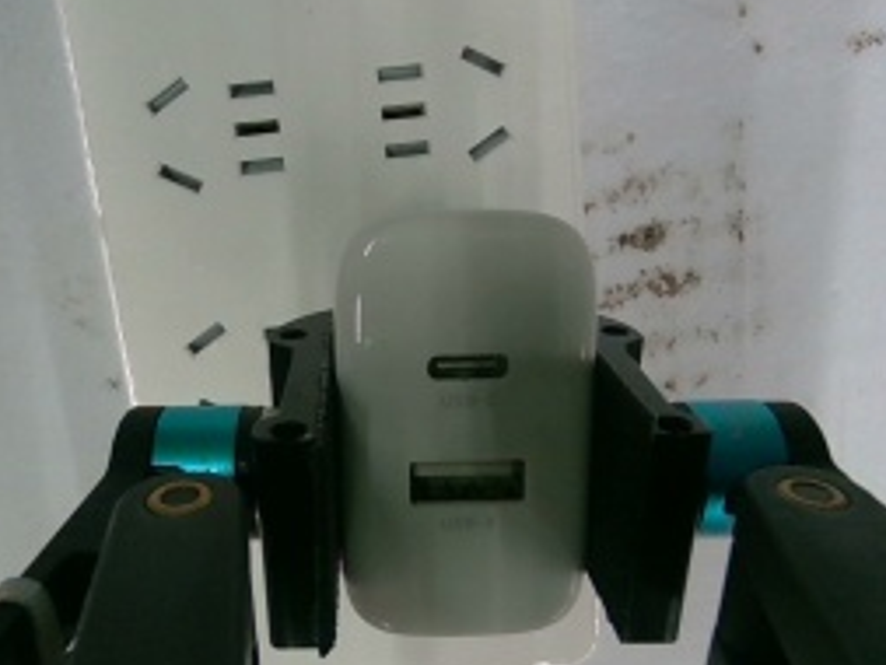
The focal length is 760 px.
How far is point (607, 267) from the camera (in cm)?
16.6
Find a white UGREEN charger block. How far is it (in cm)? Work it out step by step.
Position in the image: (464, 316)
Opposite edges: (465, 211), (465, 631)
Size in the image = 631 - 211 = 420 px
True size ≈ 5.5 cm
Distance from the camera = focal length · true size / size in the image = 760 · 5.5 / 420 = 10.0 cm
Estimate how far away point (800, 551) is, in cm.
6.5
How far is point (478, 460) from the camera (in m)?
0.10
